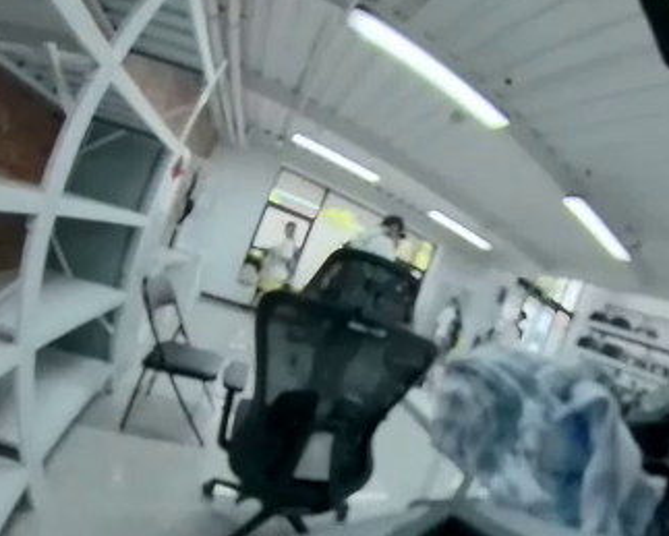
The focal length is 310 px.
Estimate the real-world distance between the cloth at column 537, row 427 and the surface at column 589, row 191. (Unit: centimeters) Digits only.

333

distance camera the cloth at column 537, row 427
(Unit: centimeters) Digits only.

12

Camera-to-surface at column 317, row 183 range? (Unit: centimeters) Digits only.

536

